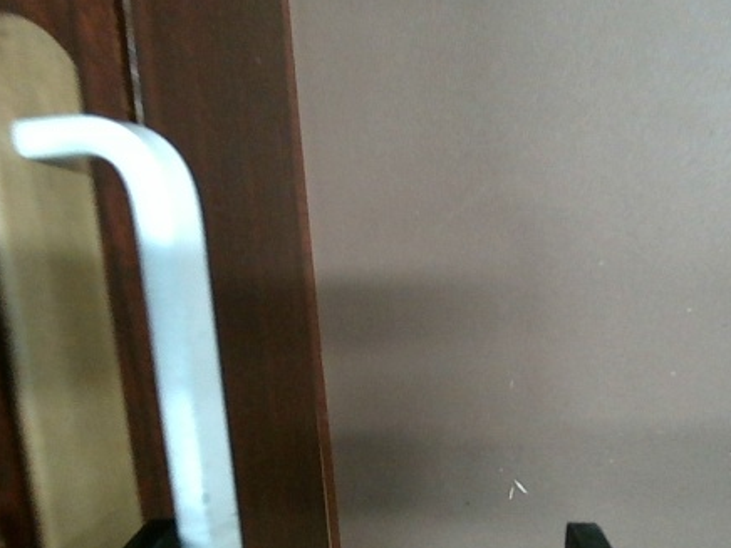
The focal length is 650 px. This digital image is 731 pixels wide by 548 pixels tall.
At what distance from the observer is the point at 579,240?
0.254 meters

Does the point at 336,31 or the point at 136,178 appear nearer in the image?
the point at 136,178

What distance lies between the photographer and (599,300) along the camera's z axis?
9.99 inches

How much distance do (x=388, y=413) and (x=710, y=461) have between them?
5.31 inches

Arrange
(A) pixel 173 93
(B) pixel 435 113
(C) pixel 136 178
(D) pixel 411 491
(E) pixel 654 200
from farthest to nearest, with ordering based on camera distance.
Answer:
(D) pixel 411 491, (B) pixel 435 113, (E) pixel 654 200, (A) pixel 173 93, (C) pixel 136 178

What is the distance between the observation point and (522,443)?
27.0 cm

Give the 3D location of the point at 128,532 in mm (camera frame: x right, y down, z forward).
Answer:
(-57, 62, 156)

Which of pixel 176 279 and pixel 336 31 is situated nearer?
pixel 176 279

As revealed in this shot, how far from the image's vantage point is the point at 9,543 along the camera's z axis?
0.421 feet

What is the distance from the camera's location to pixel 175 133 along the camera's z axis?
191 mm

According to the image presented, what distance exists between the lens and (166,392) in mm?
131

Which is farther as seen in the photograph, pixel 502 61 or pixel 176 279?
pixel 502 61

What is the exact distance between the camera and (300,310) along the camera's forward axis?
273 mm

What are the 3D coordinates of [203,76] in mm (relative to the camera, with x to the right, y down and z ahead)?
(-50, -61, 209)

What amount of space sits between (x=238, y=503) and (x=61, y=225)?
0.113 meters

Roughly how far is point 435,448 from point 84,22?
8.12 inches

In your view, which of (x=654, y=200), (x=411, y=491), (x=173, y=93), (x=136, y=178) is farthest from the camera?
(x=411, y=491)

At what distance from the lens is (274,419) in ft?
0.802

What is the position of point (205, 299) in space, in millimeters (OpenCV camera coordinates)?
(-33, 5, 136)

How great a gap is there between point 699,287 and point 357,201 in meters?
0.142

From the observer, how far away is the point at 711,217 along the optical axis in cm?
23.8

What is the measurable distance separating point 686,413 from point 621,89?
12.9 centimetres

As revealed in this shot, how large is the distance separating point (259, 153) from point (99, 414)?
12.4 cm
